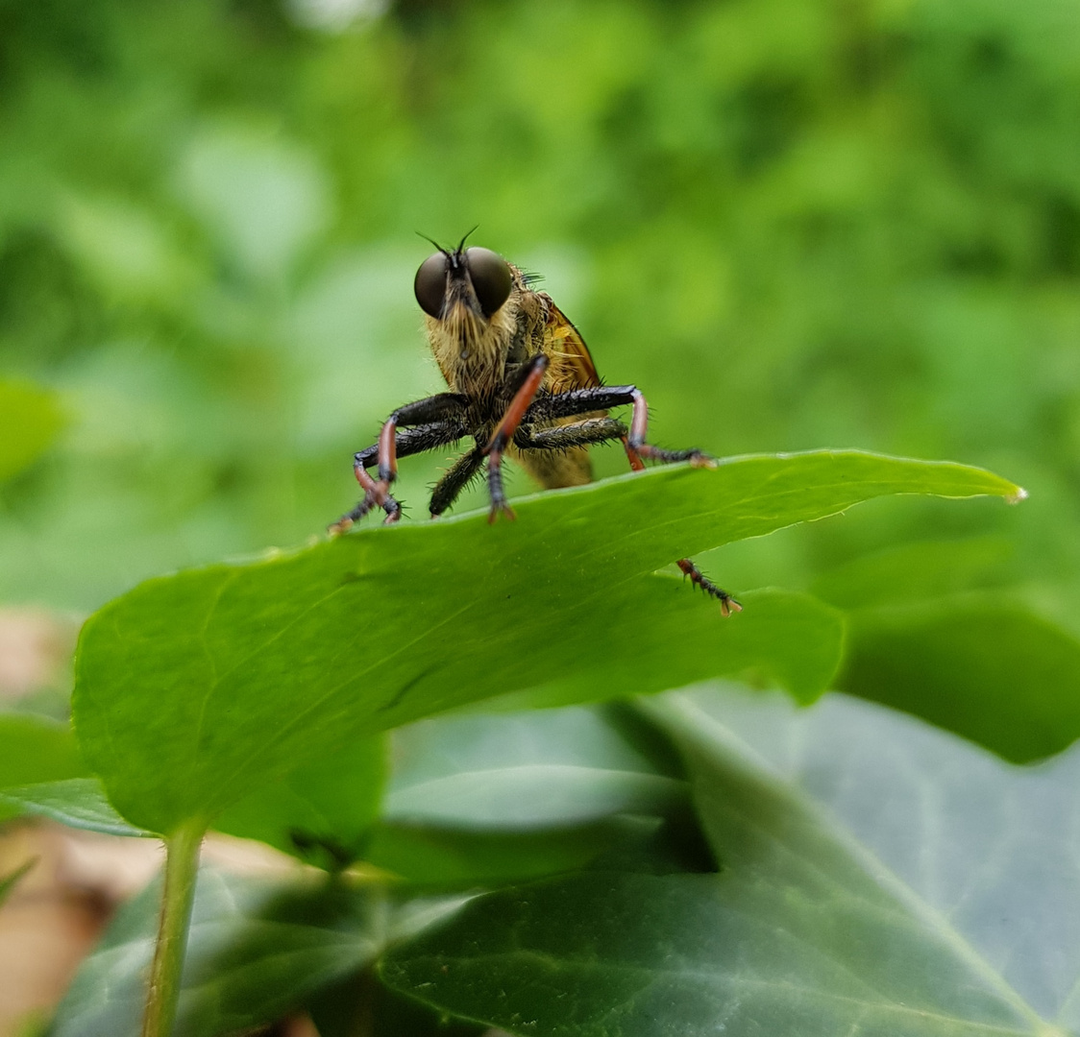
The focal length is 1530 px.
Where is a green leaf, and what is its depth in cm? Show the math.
Location: (429, 620)
Endpoints: (80, 731), (1000, 478)
Apparent size = sqrt((1000 - 80)**2 + (731 - 478)**2) = 954 px
Actual size ~ 3.9 cm
Depth = focal length * actual size / apparent size = 1530 * 3.9 / 954 = 6.3 cm
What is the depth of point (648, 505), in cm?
6.2
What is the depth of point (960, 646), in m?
0.089
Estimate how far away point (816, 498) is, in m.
0.064
